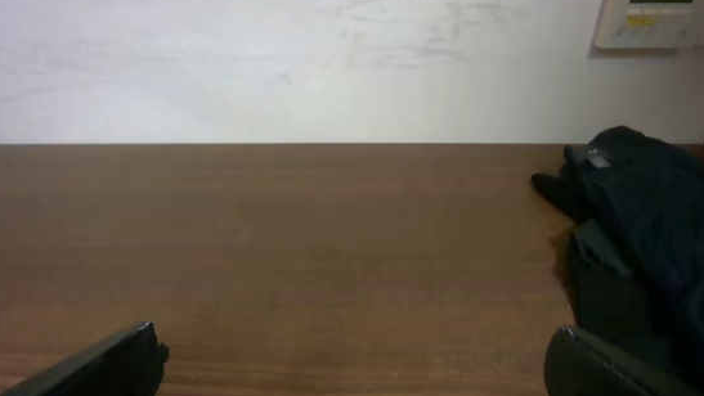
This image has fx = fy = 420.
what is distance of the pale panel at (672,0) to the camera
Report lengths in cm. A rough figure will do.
approx. 53 centimeters
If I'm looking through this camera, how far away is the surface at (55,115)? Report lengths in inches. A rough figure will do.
approx. 24 inches
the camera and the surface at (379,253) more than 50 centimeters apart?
no
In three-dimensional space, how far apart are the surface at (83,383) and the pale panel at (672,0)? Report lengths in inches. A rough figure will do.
approx. 28 inches
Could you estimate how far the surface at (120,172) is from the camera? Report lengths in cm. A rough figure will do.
approx. 52 centimeters
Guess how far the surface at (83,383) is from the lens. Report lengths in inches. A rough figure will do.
approx. 3 inches
